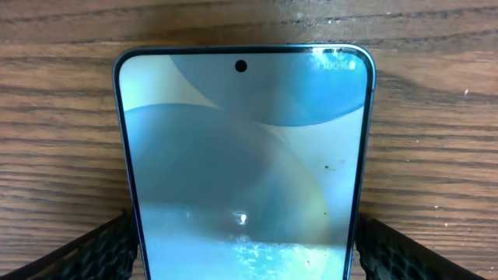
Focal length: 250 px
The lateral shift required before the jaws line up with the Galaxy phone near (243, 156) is 1 millimetre to the left.
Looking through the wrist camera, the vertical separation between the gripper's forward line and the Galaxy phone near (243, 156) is 32 millimetres up.
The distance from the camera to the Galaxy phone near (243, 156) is 80 millimetres.
